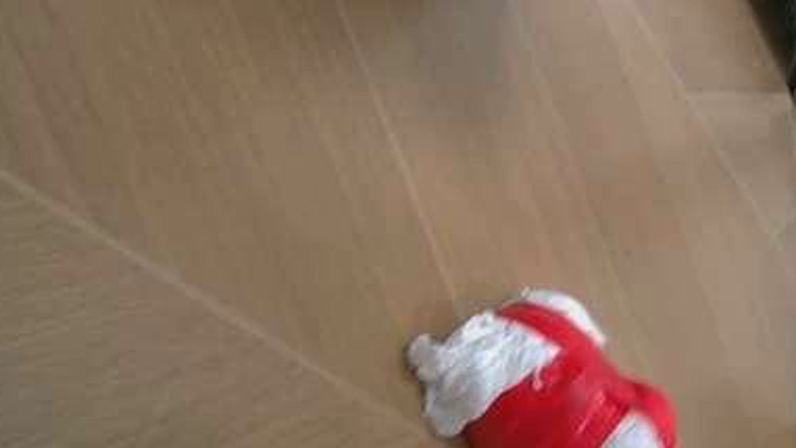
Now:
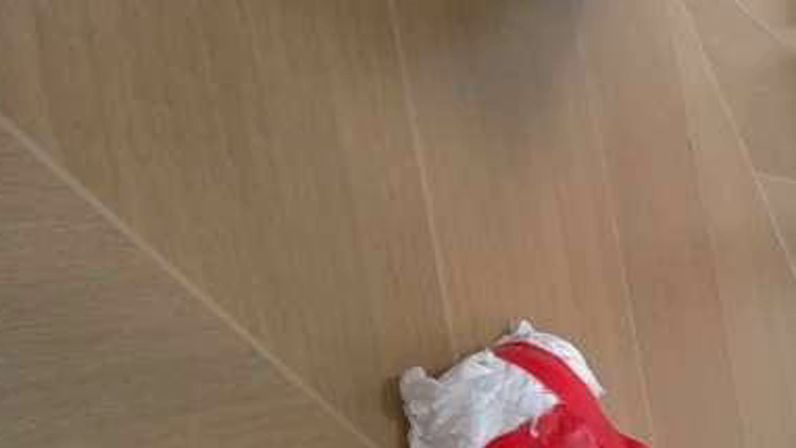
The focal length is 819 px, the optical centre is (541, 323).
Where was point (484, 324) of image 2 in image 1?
[479, 285]
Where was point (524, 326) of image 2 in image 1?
[524, 289]
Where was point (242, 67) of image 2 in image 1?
[224, 94]
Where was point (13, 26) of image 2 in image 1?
[19, 99]
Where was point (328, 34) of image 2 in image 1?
[290, 44]
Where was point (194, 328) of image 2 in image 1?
[240, 352]
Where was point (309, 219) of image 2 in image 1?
[314, 228]
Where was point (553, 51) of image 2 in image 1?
[488, 15]
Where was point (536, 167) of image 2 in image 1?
[497, 133]
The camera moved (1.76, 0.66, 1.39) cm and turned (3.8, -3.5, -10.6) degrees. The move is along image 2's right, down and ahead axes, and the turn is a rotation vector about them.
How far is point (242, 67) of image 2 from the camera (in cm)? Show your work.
Same point in image 1: (224, 94)
Lens distortion: small
With the camera's turn undone = (224, 94) rotated by (-3.8, 3.5, 10.6) degrees = (326, 108)
Shift in x = 326 - 242 = 84 px
Pixels from centre = 326 - 541 = -215 px
Depth = (focal length * move right - pixels from centre * move ahead) / shift = (819 * 1.76 - (-215) * 1.39) / 84 = (1441.44 - (-298.85)) / 84 = 1740.29 / 84 = 20.7 cm
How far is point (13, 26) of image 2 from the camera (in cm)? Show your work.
Same point in image 1: (19, 99)
Lens distortion: small
With the camera's turn undone = (19, 99) rotated by (-3.8, 3.5, 10.6) degrees = (137, 80)
Shift in x = 137 - 13 = 124 px
Pixels from centre = 137 - 541 = -404 px
Depth = (focal length * move right - pixels from centre * move ahead) / shift = (819 * 1.76 - (-404) * 1.39) / 124 = (1441.44 - (-561.56)) / 124 = 2003 / 124 = 16.2 cm
